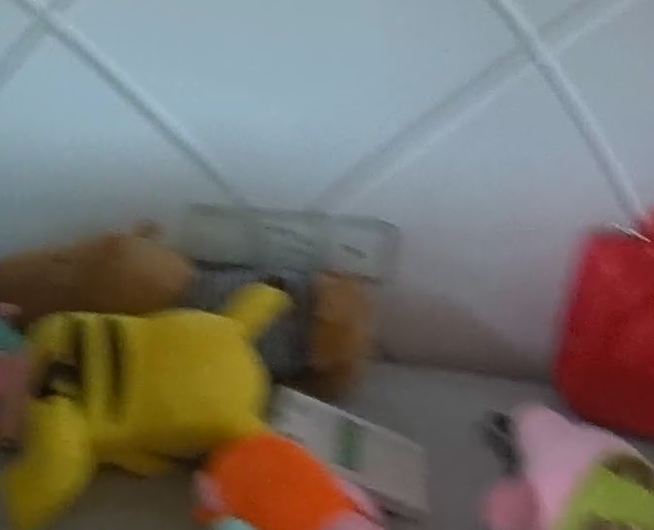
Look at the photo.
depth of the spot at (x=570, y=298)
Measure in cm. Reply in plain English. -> It's about 74.0 centimetres away.
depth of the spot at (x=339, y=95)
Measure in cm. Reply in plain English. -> It's about 72.7 centimetres away.
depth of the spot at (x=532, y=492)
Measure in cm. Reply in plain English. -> It's about 46.6 centimetres away.
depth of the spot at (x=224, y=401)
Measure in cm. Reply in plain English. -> It's about 50.7 centimetres away.
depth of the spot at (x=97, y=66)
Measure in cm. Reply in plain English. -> It's about 70.2 centimetres away.
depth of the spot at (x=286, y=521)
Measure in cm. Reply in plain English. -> It's about 40.3 centimetres away.
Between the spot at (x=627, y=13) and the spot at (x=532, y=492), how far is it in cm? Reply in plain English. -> It's about 61.4 centimetres.
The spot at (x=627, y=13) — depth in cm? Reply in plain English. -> Roughly 67.3 centimetres from the viewpoint.
